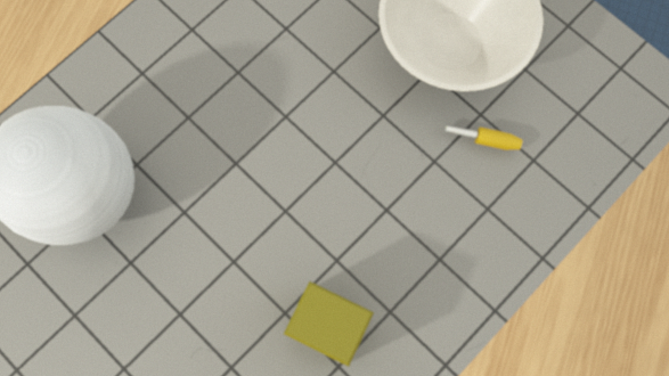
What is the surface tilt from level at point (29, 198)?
About 36 degrees
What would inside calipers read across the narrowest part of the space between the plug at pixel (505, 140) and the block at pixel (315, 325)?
About 0.109 metres
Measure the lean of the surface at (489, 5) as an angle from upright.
About 43 degrees
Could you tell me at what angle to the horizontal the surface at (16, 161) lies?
About 9 degrees
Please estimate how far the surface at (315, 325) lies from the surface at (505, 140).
About 0.145 metres
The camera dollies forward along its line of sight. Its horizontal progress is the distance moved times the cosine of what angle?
About 73 degrees
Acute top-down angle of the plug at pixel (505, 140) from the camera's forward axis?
About 80 degrees
